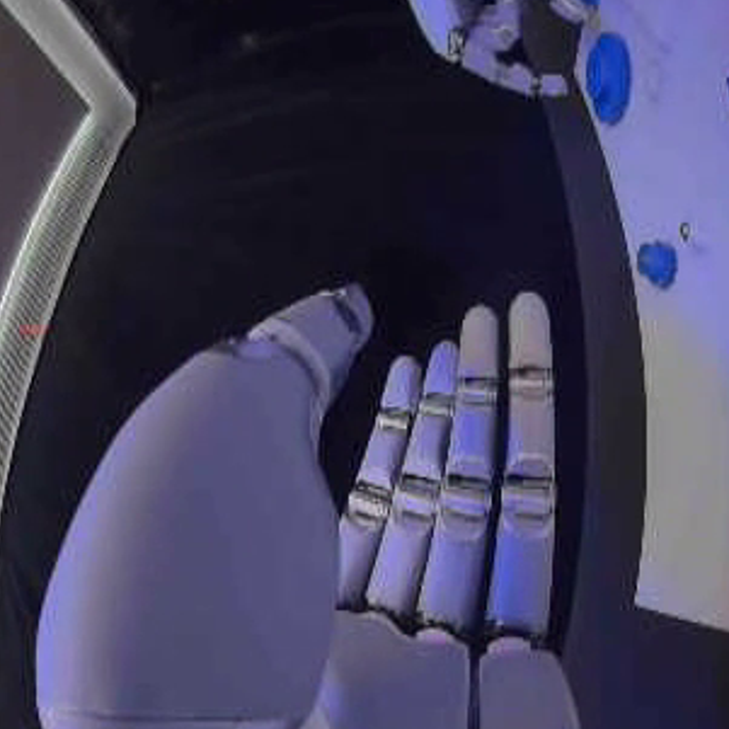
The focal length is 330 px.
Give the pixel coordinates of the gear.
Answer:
[609,73]

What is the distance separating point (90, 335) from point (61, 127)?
0.882 m

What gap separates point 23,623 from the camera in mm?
426

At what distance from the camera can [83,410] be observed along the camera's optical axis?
0.609 meters

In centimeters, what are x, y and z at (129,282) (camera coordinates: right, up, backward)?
(-62.0, 19.9, -72.9)

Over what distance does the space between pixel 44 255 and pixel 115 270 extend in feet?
1.342

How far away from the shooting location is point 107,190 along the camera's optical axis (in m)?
1.001

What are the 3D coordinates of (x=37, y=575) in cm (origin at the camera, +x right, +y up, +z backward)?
(-81.7, -41.7, -47.5)

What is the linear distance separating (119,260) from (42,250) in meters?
0.424

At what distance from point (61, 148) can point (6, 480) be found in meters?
1.059

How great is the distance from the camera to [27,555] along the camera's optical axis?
49.5cm

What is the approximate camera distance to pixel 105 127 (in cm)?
102.6

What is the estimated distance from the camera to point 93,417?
23.32 inches

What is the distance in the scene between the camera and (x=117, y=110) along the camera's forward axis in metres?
1.069

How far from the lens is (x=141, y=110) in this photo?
3.981 feet
